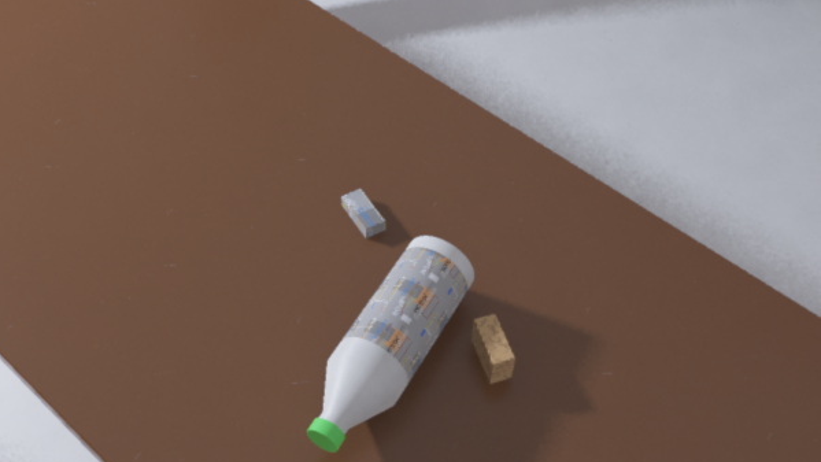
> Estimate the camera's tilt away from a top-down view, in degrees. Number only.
39
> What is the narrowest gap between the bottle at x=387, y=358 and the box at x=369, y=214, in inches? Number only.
2
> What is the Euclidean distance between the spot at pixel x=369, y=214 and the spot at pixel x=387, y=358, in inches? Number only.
8
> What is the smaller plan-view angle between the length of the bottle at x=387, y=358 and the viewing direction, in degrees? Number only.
28
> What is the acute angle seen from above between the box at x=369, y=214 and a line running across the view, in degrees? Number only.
59
